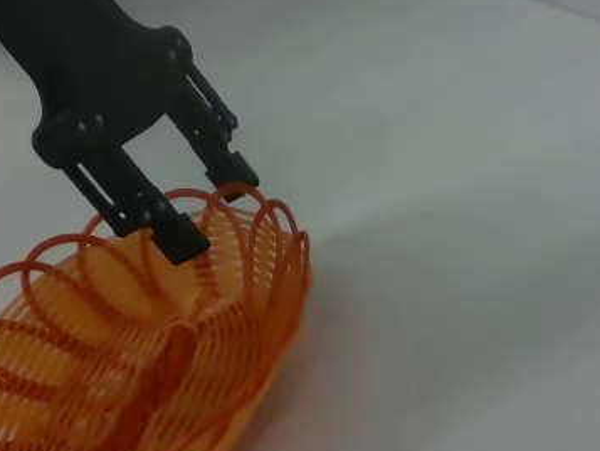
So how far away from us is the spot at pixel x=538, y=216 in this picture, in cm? about 45.0 cm
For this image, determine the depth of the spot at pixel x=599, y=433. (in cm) about 33.9 cm
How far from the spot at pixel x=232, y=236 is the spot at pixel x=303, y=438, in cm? about 9.1 cm
